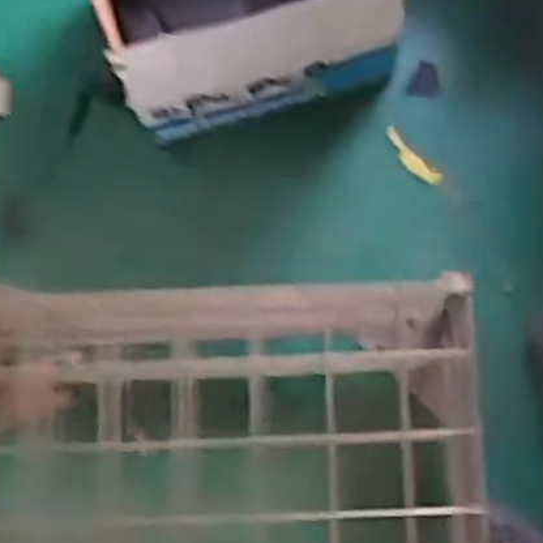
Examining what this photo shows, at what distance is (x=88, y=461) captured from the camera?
1261 millimetres

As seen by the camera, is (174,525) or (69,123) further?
(69,123)

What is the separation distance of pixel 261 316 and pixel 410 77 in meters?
0.540

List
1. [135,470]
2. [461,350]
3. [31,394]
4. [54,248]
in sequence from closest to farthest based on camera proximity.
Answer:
[461,350] → [135,470] → [31,394] → [54,248]

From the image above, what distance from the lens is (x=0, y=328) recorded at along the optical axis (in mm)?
1404

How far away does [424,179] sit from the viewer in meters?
1.555

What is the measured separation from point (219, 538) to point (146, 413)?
296mm

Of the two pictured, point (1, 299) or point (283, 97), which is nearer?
point (1, 299)

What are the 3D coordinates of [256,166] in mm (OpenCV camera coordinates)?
(-27, -194, 1685)

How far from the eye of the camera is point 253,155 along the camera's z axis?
1.672 metres

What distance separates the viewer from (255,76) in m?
1.442

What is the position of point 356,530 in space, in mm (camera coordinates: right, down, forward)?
(121, 368, 1281)

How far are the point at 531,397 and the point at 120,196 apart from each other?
2.604 feet

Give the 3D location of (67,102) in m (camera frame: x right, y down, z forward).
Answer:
(-0.349, -0.291, 1.597)

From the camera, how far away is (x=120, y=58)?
129.9 cm

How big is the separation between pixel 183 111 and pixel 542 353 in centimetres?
68.6

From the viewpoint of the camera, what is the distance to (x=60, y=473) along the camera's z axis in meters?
1.240

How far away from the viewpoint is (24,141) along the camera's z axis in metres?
1.571

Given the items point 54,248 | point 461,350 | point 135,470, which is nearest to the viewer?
point 461,350

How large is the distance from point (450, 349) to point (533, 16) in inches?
31.89

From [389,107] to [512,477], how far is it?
67.2 cm

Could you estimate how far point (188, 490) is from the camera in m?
1.287
